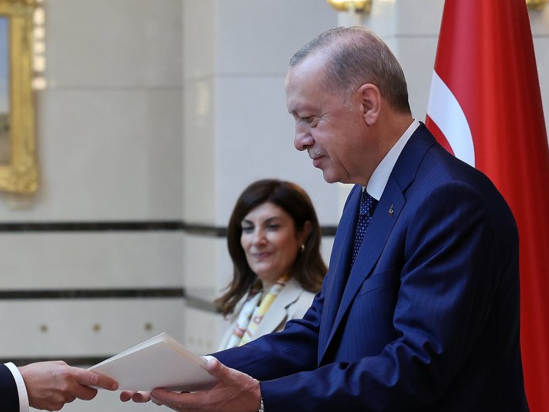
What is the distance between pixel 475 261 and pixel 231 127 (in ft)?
14.8

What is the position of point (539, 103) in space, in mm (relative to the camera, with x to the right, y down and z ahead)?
(771, -299, 4175)

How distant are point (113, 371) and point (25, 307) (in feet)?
17.5

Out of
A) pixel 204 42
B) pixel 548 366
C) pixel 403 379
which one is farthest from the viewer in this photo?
pixel 204 42

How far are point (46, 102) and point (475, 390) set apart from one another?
5.60 metres

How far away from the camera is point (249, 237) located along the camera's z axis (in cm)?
406

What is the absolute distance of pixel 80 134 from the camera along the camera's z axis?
315 inches

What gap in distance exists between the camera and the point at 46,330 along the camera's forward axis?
26.1 feet

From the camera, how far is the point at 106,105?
8.01m

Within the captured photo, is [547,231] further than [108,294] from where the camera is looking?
No

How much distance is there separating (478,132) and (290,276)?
68cm

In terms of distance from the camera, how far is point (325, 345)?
287 cm

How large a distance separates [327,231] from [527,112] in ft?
7.72

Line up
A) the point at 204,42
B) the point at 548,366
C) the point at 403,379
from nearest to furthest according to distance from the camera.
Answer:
1. the point at 403,379
2. the point at 548,366
3. the point at 204,42

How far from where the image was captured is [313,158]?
2869 mm

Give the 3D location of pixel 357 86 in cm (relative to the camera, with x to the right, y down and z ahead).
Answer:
(16, -23, 279)

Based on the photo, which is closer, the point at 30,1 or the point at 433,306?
the point at 433,306

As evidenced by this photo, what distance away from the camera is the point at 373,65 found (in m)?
2.80

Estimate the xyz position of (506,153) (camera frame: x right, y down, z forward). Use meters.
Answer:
(0.66, -0.15, 4.06)

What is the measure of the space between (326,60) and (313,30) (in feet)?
14.2

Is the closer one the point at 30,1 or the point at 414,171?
the point at 414,171

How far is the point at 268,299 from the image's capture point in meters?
4.02

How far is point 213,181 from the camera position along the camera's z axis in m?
7.14
